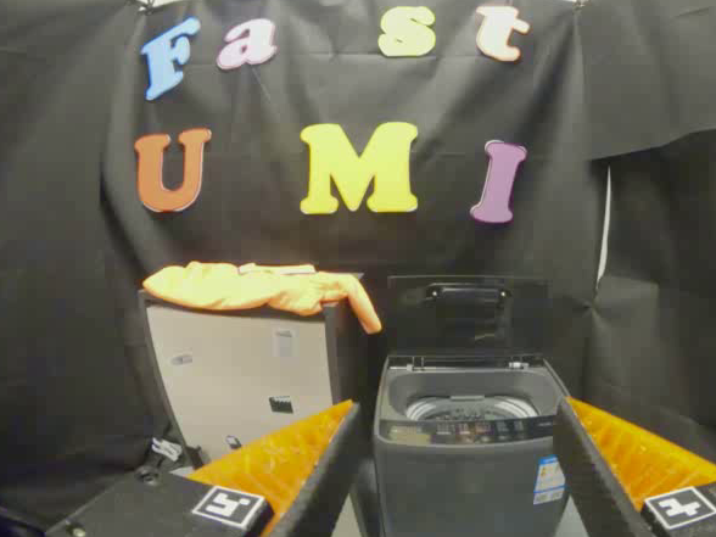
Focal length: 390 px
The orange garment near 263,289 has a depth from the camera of 25.1 inches.
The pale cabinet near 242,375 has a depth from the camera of 25.9 inches.
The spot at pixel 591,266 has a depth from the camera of 42.1 inches.
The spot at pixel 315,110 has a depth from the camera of 45.8 inches.
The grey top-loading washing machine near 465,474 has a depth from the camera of 22.7 inches.
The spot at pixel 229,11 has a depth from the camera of 44.7 inches.
